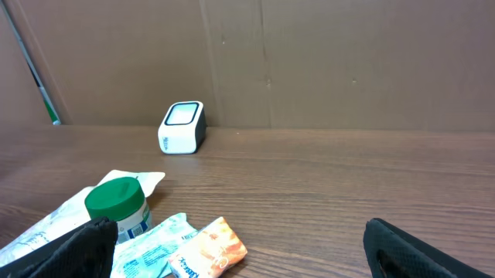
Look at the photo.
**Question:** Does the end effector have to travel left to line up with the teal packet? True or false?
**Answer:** true

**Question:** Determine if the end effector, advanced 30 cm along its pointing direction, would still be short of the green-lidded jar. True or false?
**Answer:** false

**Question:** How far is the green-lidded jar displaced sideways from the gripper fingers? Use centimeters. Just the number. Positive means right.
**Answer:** -15.6

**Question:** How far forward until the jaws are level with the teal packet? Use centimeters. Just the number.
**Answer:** 13.1

